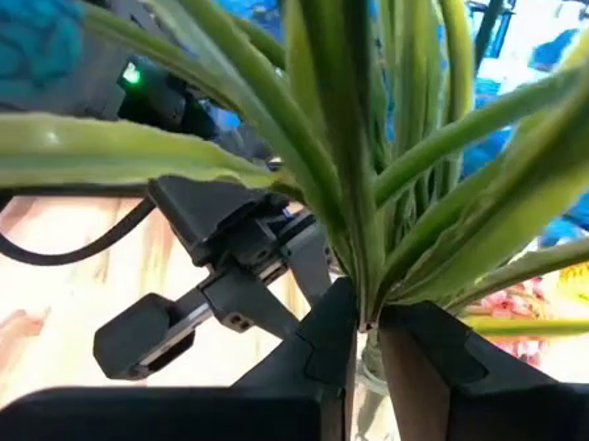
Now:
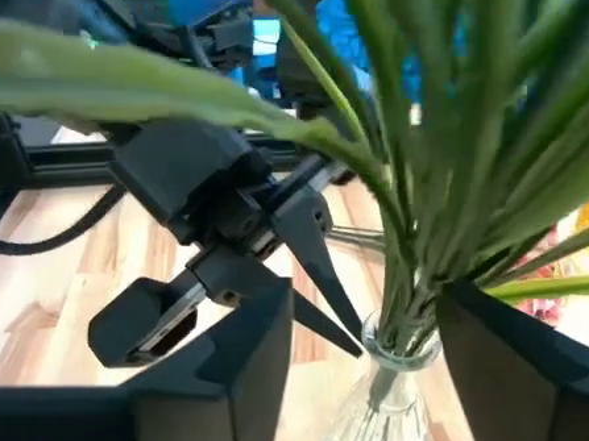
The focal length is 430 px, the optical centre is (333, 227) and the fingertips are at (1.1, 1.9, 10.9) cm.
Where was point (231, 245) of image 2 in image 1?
[242, 270]
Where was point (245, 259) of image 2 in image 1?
[254, 285]
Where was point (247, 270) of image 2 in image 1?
[254, 295]
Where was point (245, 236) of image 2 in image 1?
[257, 263]
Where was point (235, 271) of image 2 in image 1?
[243, 296]
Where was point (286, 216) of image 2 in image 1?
[296, 248]
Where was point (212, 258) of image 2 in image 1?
[223, 281]
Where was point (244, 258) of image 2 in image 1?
[253, 284]
